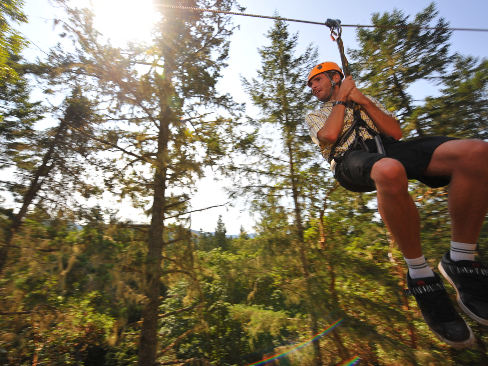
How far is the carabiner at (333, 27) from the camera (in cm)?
262.1
